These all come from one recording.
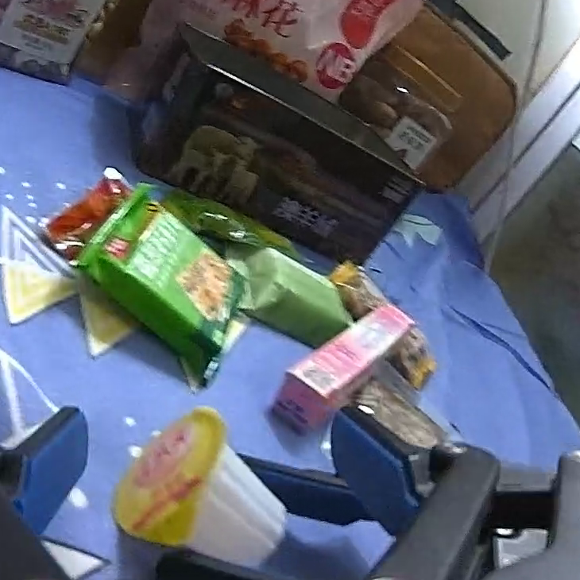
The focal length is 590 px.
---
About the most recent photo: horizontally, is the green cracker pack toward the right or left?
Left
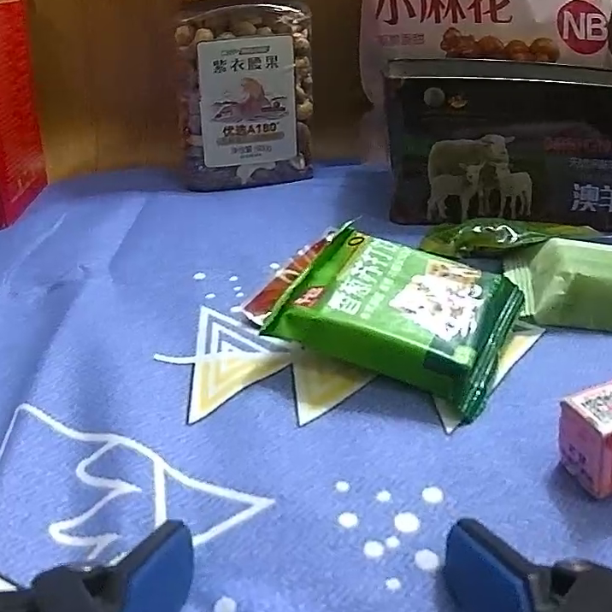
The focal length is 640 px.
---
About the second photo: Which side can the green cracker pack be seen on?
Right
